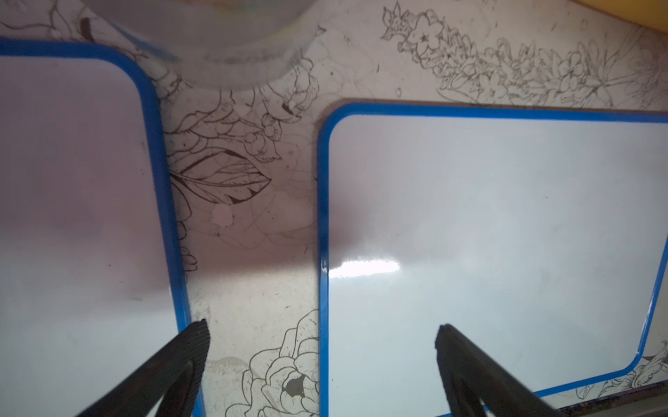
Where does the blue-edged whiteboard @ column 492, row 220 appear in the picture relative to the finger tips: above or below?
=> Above.
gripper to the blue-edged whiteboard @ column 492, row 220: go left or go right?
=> Right.
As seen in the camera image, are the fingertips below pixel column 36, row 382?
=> No.
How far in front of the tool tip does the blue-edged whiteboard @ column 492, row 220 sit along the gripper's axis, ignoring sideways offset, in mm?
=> 76mm.
